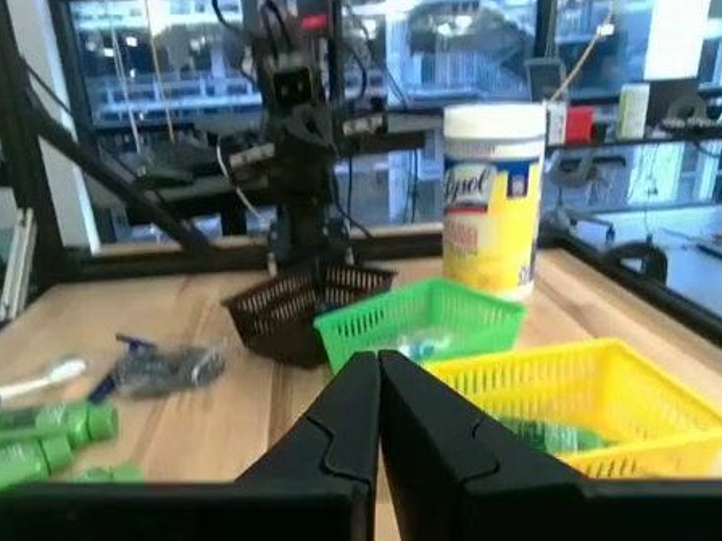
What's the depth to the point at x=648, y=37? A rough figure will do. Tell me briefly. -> The point at x=648, y=37 sits about 12ft away.
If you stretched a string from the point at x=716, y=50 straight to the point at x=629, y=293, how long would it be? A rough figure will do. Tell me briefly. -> 14ft
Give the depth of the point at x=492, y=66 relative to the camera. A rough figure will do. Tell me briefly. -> That's 12ft.
